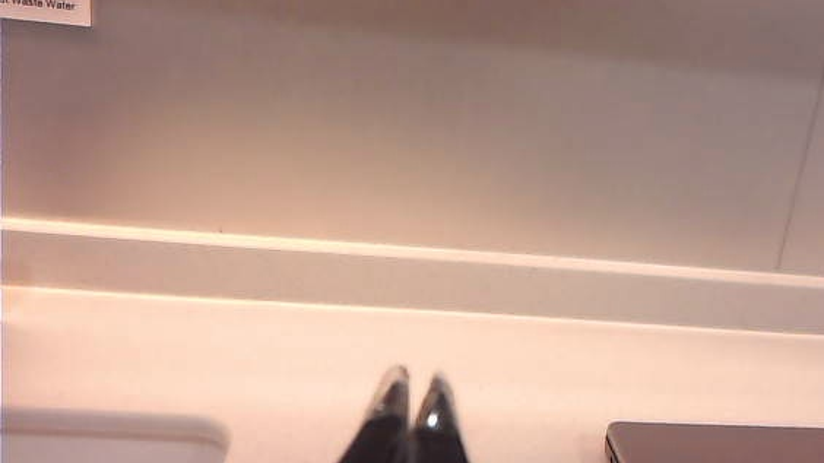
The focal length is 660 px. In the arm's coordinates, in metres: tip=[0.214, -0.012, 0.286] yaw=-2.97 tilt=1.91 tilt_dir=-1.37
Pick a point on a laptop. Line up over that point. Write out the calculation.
Laptop: pixel (773, 454)
Spot straight below the gripper: below the image
Error right in the image ≈ 0.207 m
Error up in the image ≈ 0.283 m
Image right, in the arm's axes = (cos(yaw), sin(yaw)) = (cos(-2.97), sin(-2.97)) = (-0.985, -0.171)
Image up, in the arm's axes = (-sin(yaw), cos(yaw)) = (0.171, -0.985)
Move = error right * image right + error up * image up = 0.207 * (-0.985, -0.171) + 0.283 * (0.171, -0.985) = (-0.156, -0.314) m
Goal = tip + move = (0.214, -0.012) + (-0.156, -0.314) = (0.058, -0.326) m
Length of the move = sqrt((-0.156)^2 + (-0.314)^2) = 0.351 m
Lined up to begin with (within 0.02 m)? 0.351 >= 0.02, so no
